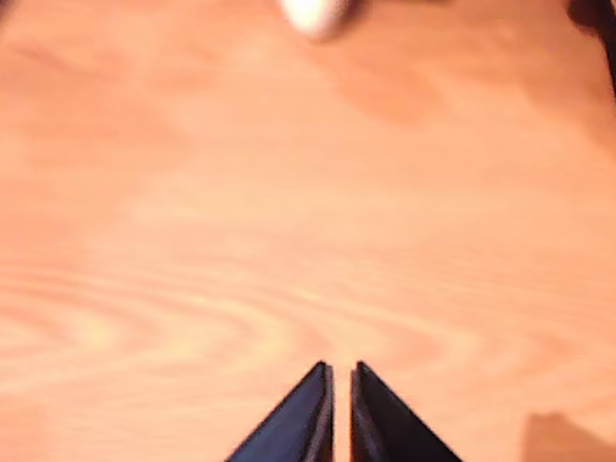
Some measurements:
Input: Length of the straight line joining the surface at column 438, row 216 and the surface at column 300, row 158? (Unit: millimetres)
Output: 66 mm
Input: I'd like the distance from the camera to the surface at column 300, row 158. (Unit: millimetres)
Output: 346 mm
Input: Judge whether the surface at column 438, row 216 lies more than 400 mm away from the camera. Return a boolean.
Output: False
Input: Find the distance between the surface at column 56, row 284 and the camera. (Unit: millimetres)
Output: 320 mm
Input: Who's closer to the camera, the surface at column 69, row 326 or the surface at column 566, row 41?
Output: The surface at column 69, row 326
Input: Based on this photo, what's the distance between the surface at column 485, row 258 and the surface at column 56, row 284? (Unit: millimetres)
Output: 170 mm
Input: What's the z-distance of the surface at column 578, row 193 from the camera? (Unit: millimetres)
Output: 324 mm
